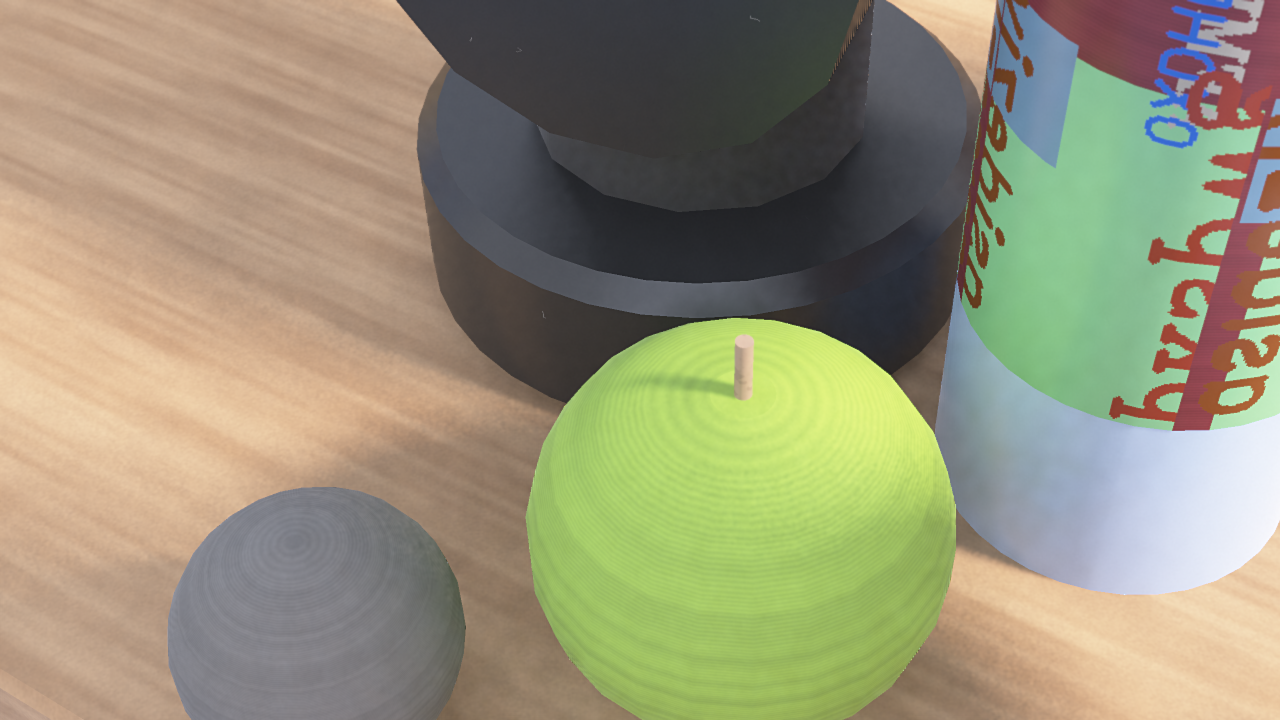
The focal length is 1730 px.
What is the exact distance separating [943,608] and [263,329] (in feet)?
0.452

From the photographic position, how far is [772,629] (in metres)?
0.226

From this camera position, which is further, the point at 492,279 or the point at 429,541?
the point at 492,279

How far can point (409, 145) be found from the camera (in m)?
0.366

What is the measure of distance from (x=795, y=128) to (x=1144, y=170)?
0.259 feet

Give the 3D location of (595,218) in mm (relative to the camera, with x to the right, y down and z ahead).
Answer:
(-8, -24, 295)

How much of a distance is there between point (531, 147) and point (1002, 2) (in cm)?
10.2

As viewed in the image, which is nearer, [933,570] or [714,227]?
[933,570]

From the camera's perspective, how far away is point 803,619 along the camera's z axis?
0.742ft

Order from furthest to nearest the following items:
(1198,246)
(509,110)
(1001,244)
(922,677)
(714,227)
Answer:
(509,110)
(714,227)
(922,677)
(1001,244)
(1198,246)

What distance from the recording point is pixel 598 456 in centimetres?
23.5

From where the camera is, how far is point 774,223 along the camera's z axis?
29.3 centimetres

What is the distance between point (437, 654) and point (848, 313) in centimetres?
9.3

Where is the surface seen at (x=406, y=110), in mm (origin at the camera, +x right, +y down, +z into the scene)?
(-51, -54, 374)

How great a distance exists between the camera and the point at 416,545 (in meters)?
0.247

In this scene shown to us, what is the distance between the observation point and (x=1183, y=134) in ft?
0.706

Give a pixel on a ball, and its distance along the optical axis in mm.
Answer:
(316, 614), 233 mm

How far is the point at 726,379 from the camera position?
237mm
